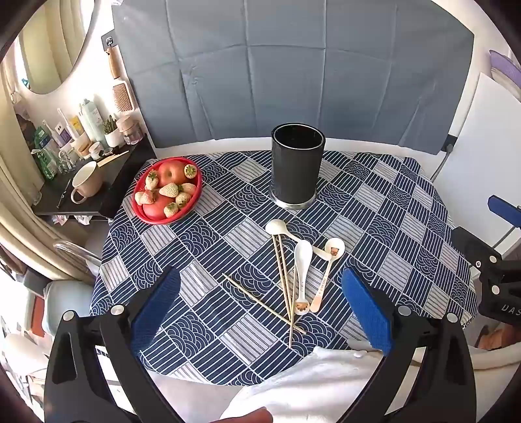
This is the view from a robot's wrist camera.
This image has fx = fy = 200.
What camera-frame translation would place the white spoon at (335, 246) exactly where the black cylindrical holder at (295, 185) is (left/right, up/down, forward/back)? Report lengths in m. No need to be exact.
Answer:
Left: 0.08 m, up: 0.12 m, forward: 0.02 m.
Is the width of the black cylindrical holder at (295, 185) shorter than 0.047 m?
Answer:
Nope.
